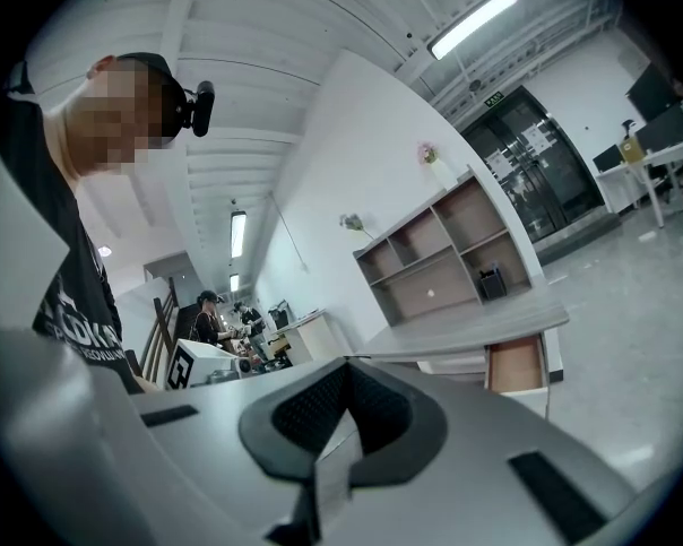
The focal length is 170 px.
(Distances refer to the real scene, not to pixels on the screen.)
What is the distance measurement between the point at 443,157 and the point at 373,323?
1.282 meters

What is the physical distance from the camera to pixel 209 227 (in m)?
2.123

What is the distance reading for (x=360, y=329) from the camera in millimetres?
1579

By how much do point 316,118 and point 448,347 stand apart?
189.3cm

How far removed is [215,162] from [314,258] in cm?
147.3

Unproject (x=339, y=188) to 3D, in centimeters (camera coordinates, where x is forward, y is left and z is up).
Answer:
(126.4, 1.6, 66.7)

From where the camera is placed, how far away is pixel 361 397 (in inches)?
3.32

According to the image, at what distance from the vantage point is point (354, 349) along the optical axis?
1.755 meters

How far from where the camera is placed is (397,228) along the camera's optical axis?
869mm

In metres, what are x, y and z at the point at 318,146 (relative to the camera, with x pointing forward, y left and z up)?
(1.301, 0.210, 1.113)

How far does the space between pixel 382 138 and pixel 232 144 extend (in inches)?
56.74

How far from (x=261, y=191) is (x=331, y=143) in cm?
136.2

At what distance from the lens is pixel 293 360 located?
192.9cm

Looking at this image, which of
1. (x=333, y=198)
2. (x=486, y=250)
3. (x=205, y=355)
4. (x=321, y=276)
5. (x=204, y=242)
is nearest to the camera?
(x=205, y=355)

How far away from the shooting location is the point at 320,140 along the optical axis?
4.144 ft

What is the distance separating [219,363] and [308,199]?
1684 millimetres

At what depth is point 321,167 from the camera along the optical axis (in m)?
1.345

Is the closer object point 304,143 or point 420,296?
point 420,296

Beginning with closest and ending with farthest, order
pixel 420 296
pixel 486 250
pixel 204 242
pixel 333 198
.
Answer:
1. pixel 486 250
2. pixel 420 296
3. pixel 333 198
4. pixel 204 242

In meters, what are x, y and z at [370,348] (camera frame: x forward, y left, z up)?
(0.889, -0.158, -0.419)

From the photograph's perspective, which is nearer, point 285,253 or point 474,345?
point 474,345

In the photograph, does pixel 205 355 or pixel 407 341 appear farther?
pixel 407 341

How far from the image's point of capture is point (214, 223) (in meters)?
2.104
